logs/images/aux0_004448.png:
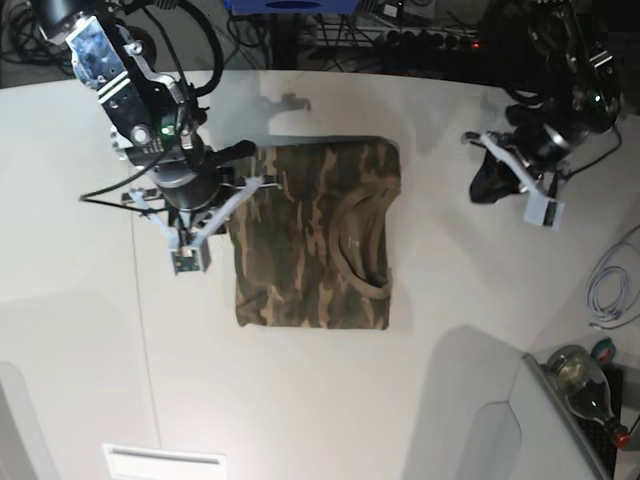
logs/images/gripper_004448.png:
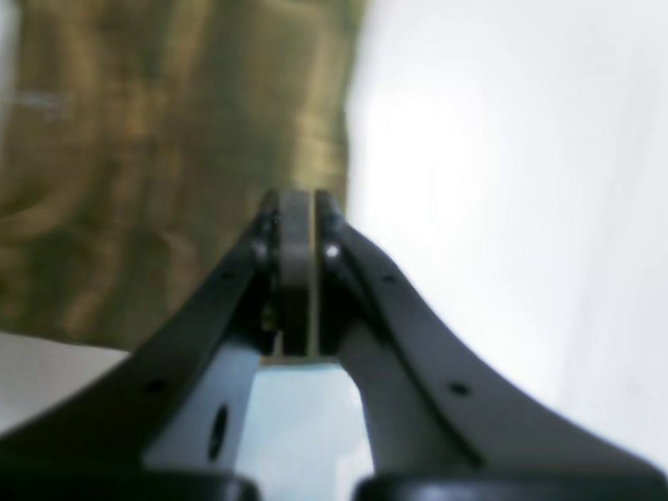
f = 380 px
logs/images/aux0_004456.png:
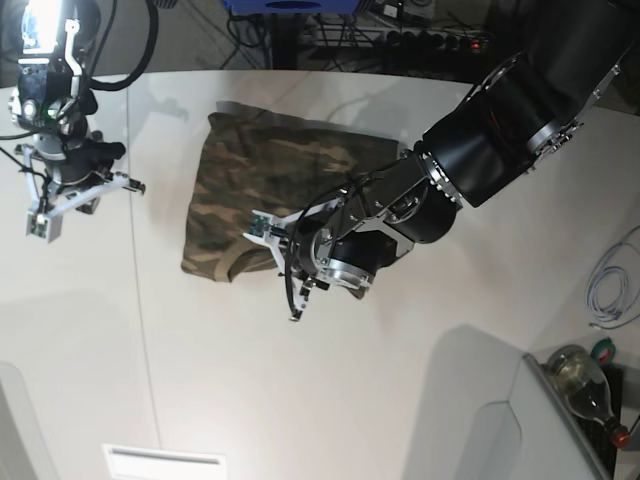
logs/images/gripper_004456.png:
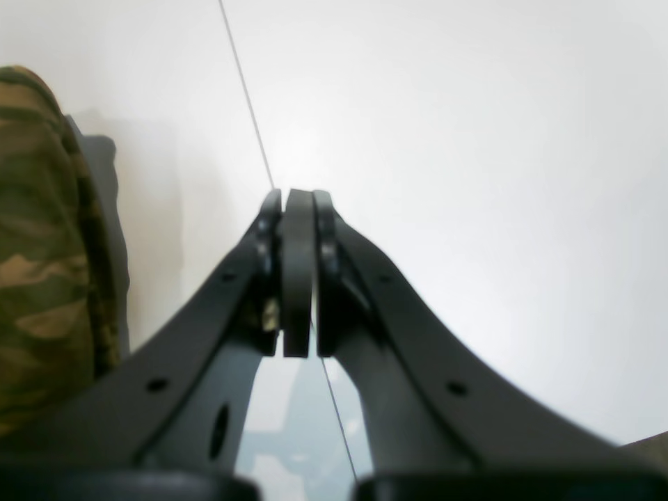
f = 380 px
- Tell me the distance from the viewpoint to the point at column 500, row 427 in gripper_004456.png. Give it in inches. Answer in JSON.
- {"estimate_in": 2.1}
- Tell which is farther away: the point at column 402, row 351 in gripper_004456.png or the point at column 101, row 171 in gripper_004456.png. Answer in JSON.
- {"estimate": "point at column 101, row 171 in gripper_004456.png"}
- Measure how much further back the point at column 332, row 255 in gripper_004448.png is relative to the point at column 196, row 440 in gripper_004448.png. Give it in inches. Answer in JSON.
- {"estimate_in": 1.3}
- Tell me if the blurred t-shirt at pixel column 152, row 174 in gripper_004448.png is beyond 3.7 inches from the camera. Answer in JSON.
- {"estimate": true}
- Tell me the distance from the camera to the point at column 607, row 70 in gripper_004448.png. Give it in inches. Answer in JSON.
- {"estimate_in": 9.0}
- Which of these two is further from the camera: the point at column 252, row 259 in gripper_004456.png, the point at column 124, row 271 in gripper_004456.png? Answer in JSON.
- {"estimate": "point at column 124, row 271 in gripper_004456.png"}
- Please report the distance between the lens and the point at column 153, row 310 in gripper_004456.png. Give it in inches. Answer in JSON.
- {"estimate_in": 9.4}
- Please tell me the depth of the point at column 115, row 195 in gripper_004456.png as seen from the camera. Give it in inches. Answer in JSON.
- {"estimate_in": 9.3}
